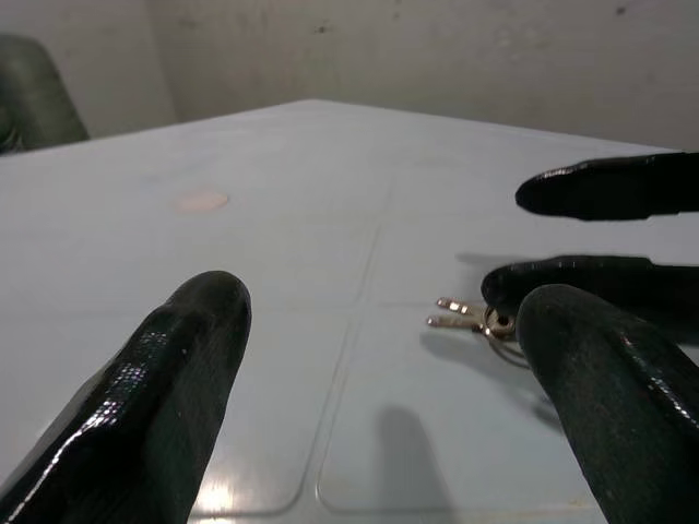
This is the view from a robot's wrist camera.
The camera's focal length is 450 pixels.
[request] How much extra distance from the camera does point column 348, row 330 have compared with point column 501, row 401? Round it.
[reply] 5 centimeters
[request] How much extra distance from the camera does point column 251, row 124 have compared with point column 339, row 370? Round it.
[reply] 53 centimeters
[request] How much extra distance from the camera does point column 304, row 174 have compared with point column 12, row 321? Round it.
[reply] 20 centimeters
